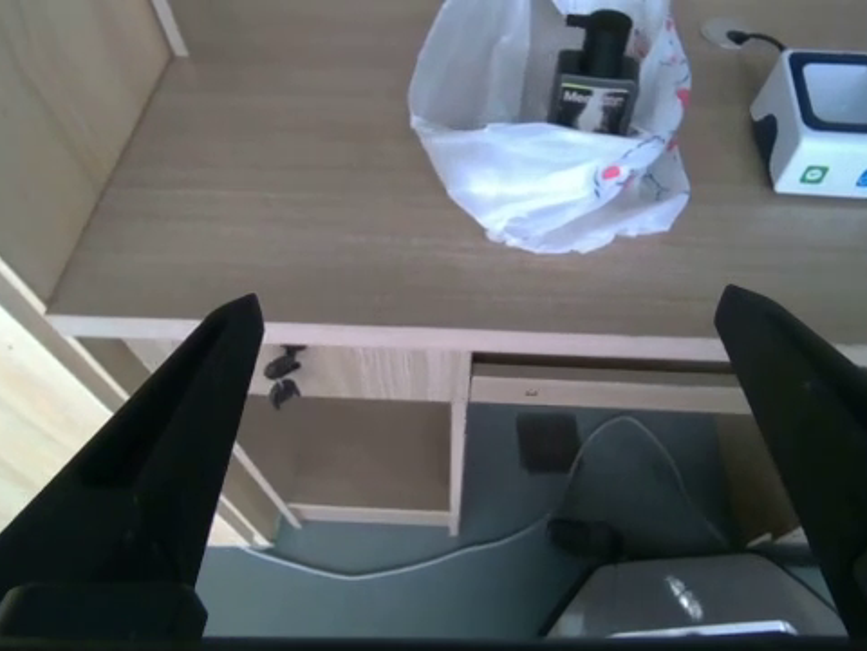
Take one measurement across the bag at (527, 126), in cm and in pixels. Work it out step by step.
Real span ~ 21.2 cm
Edge pixels: (412, 126), (676, 126)
Span in pixels = 676 - 412 = 264 px
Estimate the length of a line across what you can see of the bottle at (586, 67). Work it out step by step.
Real span ~ 6.1 cm
Edge pixels: (557, 63), (639, 77)
Span in pixels = sqrt((639 - 557)**2 + (77 - 63)**2) = 83 px
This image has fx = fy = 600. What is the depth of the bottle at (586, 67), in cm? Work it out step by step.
Distance from the camera = focal length * real span / span in pixels = 600 * 6.1 / 83 = 44.1 cm
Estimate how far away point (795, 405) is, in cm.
10.4
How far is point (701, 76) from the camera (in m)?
0.606
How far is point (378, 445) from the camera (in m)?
1.035
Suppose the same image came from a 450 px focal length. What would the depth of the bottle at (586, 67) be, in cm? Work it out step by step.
Distance from the camera = focal length * real span / span in pixels = 450 * 6.1 / 83 = 33.1 cm
